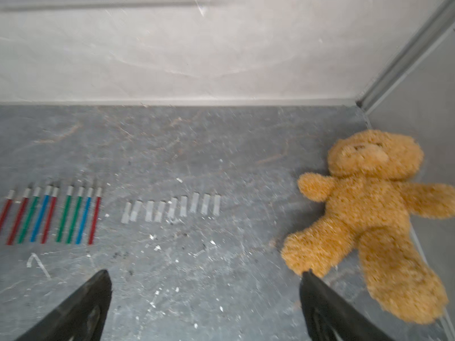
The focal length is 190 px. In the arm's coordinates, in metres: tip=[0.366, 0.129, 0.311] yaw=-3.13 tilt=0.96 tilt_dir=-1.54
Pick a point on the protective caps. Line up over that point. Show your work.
Protective caps: pixel (173, 206)
Going straight down, the gripper lands at: (212, 280)
Offset right in the image ~ -0.084 m
Offset up in the image ~ 0.130 m
Image right, in the arm's axes = (cos(yaw), sin(yaw)) = (cos(-3.13), sin(-3.13)) = (-1.000, -0.012)
Image up, in the arm's axes = (-sin(yaw), cos(yaw)) = (0.012, -1.000)
Move = offset right * image right + offset up * image up = -0.084 * (-1.000, -0.012) + 0.130 * (0.012, -1.000) = (0.086, -0.129) m
New position = tip + move = (0.366, 0.129) + (0.086, -0.129) = (0.452, 0.000) m
Length of the move = sqrt(0.086**2 + (-0.129)**2) = 0.155 m
Lined up to begin with (within 0.02 m)? 0.155 >= 0.02, so no
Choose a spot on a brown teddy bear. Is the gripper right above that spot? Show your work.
Brown teddy bear: pixel (374, 213)
Going straight down, the gripper lands at: (212, 280)
Offset right in the image ~ 0.268 m
Offset up in the image ~ 0.094 m
Image right, in the arm's axes = (cos(yaw), sin(yaw)) = (cos(-3.13), sin(-3.13)) = (-1.000, -0.012)
Image up, in the arm's axes = (-sin(yaw), cos(yaw)) = (0.012, -1.000)
Move = offset right * image right + offset up * image up = 0.268 * (-1.000, -0.012) + 0.094 * (0.012, -1.000) = (-0.267, -0.097) m
New position = tip + move = (0.366, 0.129) + (-0.267, -0.097) = (0.099, 0.032) m
Length of the move = sqrt((-0.267)**2 + (-0.097)**2) = 0.284 m
Lined up (within 0.02 m)? 0.284 >= 0.02, so no
